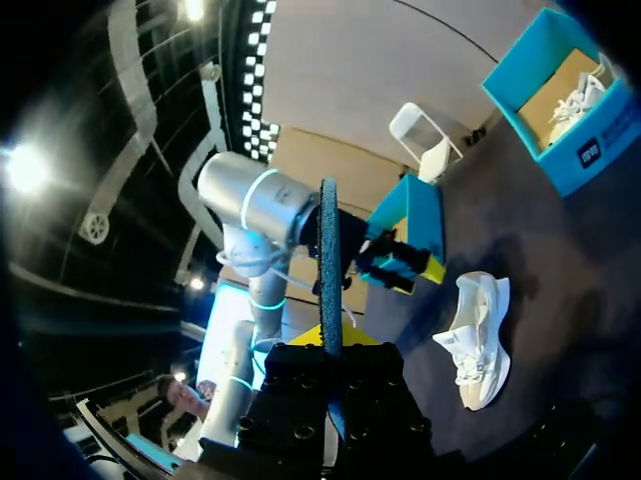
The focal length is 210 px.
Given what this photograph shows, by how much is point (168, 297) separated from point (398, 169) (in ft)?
20.153

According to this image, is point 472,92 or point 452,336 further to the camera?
point 472,92

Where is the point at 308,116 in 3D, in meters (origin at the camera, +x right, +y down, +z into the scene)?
(-0.237, -1.183, 1.657)

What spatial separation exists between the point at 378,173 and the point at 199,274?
541.6cm

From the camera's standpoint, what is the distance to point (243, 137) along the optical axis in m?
4.753

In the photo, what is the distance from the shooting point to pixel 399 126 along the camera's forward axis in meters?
1.447

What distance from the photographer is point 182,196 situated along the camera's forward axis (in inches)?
159.71

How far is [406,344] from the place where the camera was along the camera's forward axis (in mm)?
628

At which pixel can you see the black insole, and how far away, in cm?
[328,260], 8.6 cm

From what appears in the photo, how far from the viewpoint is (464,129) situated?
1.335 metres

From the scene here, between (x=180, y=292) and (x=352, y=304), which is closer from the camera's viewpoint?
(x=352, y=304)

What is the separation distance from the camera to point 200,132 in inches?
152.59

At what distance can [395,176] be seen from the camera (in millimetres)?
2880

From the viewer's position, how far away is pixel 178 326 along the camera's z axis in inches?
183.15

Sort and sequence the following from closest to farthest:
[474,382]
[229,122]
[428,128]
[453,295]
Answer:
1. [474,382]
2. [453,295]
3. [428,128]
4. [229,122]

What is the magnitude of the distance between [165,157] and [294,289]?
4118mm

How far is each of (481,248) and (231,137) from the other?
242.41 inches

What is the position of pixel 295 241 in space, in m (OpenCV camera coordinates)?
(-0.051, -0.006, 0.275)
